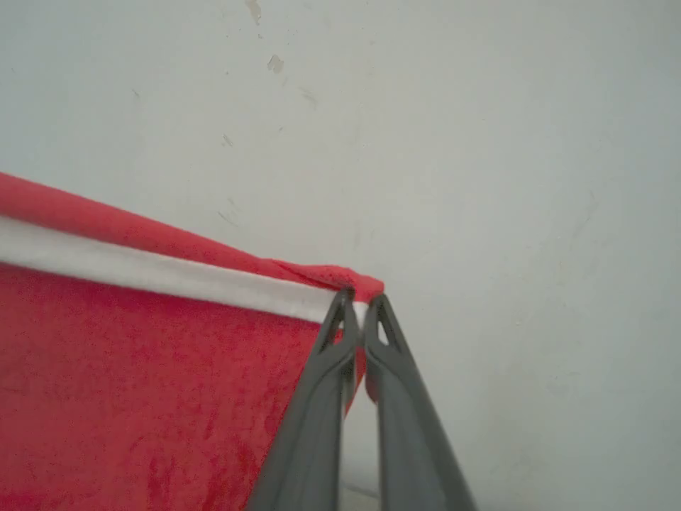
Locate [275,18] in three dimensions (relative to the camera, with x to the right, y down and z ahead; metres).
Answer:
(-0.064, -0.233, 0.344)

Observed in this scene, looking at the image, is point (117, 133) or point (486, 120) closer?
point (486, 120)

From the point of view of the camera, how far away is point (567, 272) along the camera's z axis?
356 mm

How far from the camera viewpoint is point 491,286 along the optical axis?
1.268ft

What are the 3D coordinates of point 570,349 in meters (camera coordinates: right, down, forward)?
(0.269, 0.111, 0.391)

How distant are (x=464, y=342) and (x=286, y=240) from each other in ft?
0.838

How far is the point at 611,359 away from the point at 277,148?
452mm

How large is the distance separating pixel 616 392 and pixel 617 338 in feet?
0.269

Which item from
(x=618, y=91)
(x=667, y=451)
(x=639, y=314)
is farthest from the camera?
(x=667, y=451)

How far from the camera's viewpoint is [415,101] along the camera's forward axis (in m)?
0.337

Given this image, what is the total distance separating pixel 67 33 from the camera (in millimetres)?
412

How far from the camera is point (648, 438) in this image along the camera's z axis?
413mm

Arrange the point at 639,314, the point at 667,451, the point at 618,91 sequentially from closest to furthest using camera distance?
1. the point at 618,91
2. the point at 639,314
3. the point at 667,451

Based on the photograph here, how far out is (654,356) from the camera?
0.365 metres

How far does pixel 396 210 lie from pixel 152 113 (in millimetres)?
308

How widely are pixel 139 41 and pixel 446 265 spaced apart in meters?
0.424

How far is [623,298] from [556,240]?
0.325 feet

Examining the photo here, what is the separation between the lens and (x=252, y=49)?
0.361 metres

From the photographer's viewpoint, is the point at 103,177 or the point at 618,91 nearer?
the point at 618,91

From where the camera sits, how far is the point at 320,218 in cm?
41.2

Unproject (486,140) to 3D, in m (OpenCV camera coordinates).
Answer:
(0.141, -0.111, 0.330)

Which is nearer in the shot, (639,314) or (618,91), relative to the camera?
(618,91)

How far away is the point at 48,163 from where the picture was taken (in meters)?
0.493
